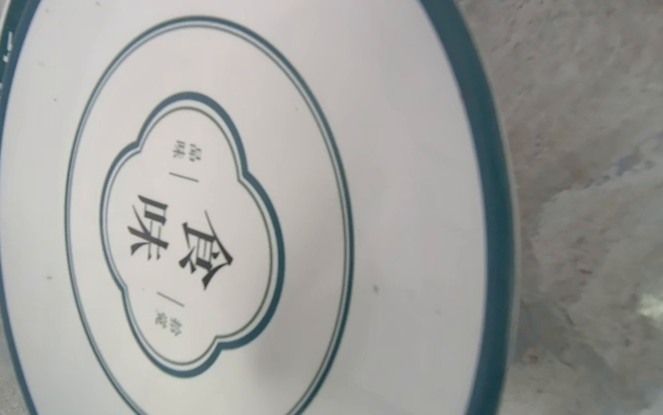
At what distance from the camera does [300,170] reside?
0.326 feet

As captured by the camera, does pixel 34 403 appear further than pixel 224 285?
Yes

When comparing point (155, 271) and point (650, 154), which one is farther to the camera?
point (155, 271)

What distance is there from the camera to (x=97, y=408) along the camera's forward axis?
0.144 metres

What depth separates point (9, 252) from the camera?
161 millimetres

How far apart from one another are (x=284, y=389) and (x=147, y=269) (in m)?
0.059

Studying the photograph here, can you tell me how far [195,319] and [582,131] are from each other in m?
0.111

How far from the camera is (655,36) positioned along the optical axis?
9.2 centimetres

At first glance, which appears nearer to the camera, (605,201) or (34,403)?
(605,201)

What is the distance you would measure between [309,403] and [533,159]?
3.08 inches

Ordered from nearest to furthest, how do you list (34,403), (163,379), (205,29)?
(205,29), (163,379), (34,403)

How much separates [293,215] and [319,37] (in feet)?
0.125

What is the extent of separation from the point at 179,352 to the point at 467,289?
89 mm

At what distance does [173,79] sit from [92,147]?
0.044 meters

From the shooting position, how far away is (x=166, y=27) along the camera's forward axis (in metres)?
0.115

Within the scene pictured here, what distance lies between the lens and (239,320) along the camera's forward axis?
0.367ft

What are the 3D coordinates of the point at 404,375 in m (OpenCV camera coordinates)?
(0.015, 0.033, 0.087)

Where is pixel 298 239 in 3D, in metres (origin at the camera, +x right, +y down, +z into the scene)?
(-0.008, 0.007, 0.101)

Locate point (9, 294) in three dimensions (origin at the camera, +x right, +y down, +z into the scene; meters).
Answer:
(-0.126, 0.032, 0.162)

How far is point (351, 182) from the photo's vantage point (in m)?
0.090

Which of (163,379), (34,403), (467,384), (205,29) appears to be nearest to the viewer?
(467,384)

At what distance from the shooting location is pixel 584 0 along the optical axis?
0.098m

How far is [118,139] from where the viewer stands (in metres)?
0.132
